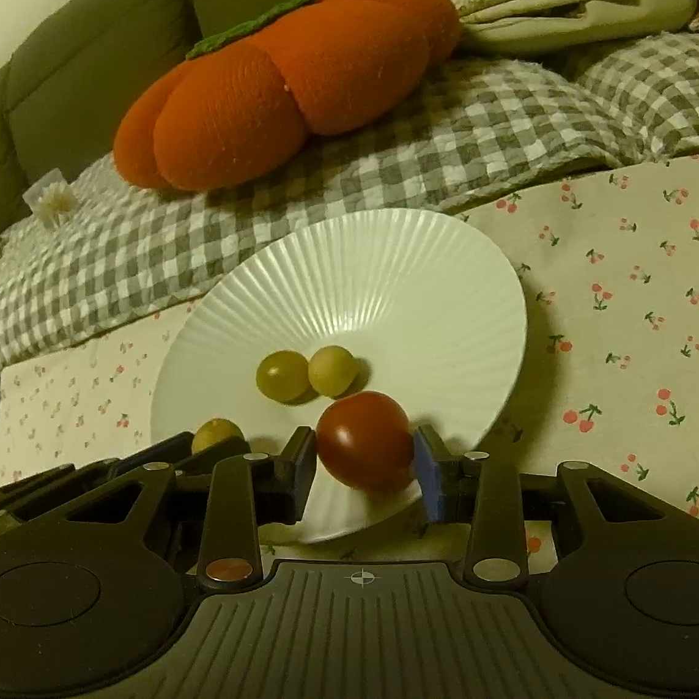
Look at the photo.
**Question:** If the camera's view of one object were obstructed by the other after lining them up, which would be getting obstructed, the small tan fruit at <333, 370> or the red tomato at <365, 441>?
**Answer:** the small tan fruit

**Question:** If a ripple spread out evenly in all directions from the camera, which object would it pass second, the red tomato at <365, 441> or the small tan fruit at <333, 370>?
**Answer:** the small tan fruit

